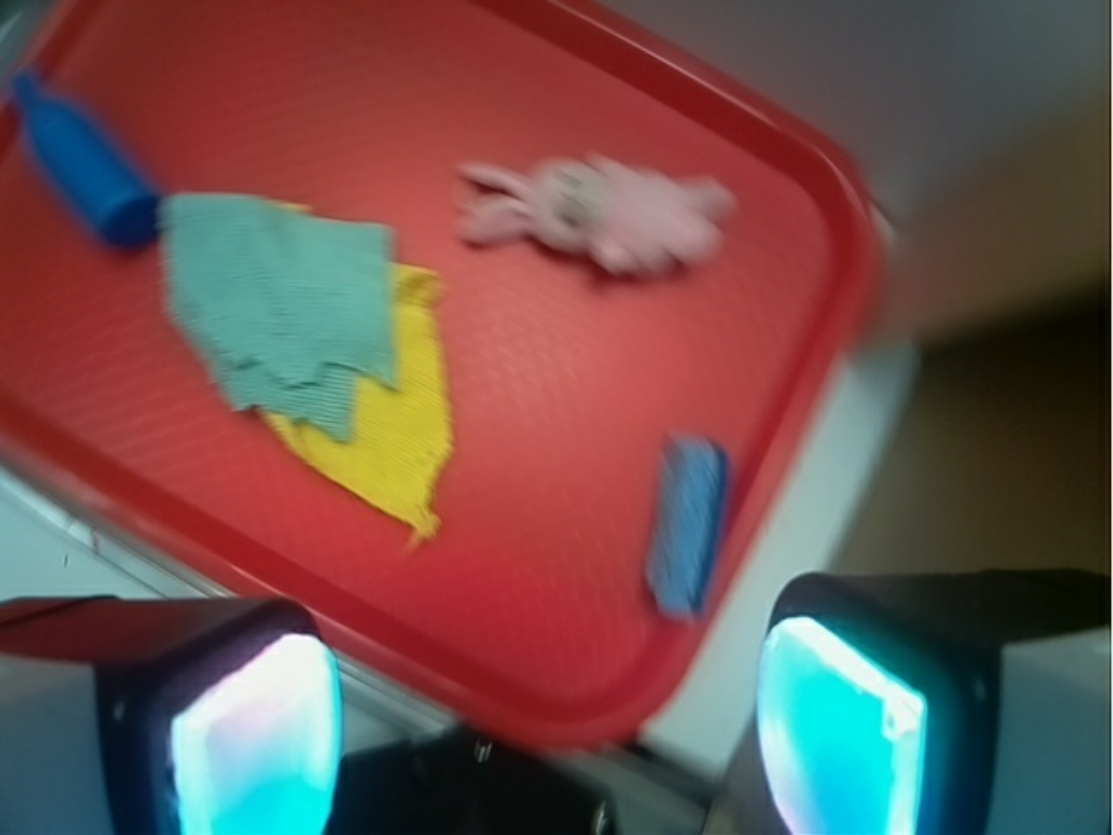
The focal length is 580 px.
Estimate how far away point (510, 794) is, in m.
0.26
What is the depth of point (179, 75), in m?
0.28
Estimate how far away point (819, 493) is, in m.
0.30
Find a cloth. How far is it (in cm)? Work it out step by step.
Pixel: (280, 291)
Edges: (173, 317), (392, 317)
Size in pixels = 392 - 173 = 219 px
Physical size: about 10.8 cm
Distance = focal length * physical size / size in pixels = 580 * 10.8 / 219 = 28.6 cm
